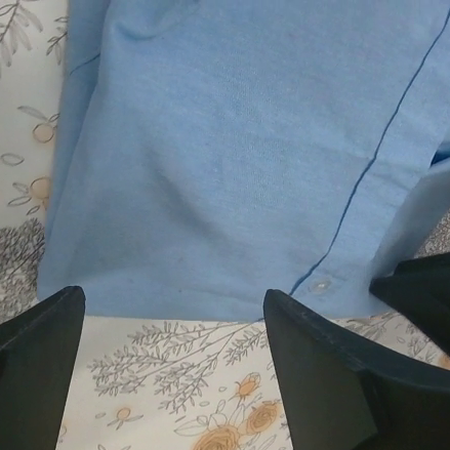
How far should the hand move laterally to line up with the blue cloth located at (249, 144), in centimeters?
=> 3.6 cm to the right
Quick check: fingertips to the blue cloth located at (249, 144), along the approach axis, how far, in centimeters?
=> Approx. 8.3 cm
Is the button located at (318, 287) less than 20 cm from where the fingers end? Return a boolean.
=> True
